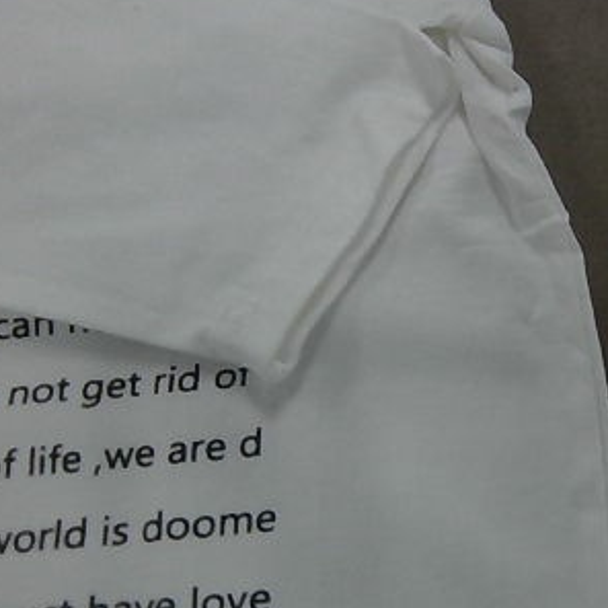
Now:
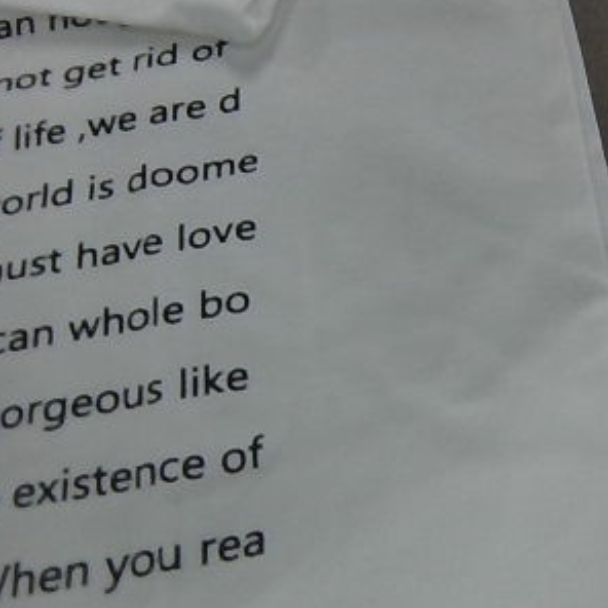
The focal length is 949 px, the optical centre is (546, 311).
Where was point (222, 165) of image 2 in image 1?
[240, 519]
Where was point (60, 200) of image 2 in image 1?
[73, 541]
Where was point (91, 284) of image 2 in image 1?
out of view
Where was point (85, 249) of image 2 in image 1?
[96, 604]
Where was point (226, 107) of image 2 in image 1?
[247, 451]
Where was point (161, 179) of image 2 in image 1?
[177, 531]
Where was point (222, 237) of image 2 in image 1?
[236, 607]
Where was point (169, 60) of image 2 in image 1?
[191, 385]
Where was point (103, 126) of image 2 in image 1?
[120, 458]
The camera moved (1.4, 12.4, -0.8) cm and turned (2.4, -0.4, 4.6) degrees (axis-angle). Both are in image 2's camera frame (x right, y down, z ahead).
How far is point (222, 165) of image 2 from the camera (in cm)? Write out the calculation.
In image 1: (240, 519)
Lens distortion: small
Without the rotation = (240, 519) rotated by (-2.4, 0.4, -4.6) degrees = (263, 584)
Shift in y = 584 - 165 = 419 px
Pixels from centre = 584 - 311 = 273 px
Depth = (focal length · move down - pixels from centre · move ahead) / shift = (949 · 12.4 - 273 · (-0.8)) / 419 = (11767.6 - (-218.4)) / 419 = 11986 / 419 = 28.6 cm
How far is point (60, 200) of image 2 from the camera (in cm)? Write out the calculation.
In image 1: (73, 541)
Lens distortion: small
Without the rotation = (73, 541) rotated by (-2.4, 0.4, -4.6) degrees = (97, 620)
Shift in y = 620 - 200 = 420 px
Pixels from centre = 620 - 311 = 309 px
Depth = (focal length · move down - pixels from centre · move ahead) / shift = (949 · 12.4 - 309 · (-0.8)) / 420 = (11767.6 - (-247.2)) / 420 = 12014.8 / 420 = 28.6 cm
